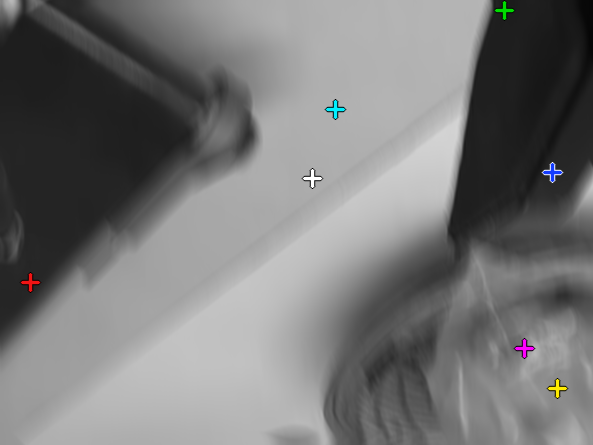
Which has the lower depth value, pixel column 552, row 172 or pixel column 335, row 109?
pixel column 552, row 172

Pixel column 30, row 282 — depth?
332 mm

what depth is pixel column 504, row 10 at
79 mm

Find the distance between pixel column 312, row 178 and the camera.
361 mm

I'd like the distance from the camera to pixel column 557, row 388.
336 mm

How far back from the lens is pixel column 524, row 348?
337 mm

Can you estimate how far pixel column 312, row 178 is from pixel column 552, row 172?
291 mm

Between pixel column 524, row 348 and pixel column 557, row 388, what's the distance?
27 mm

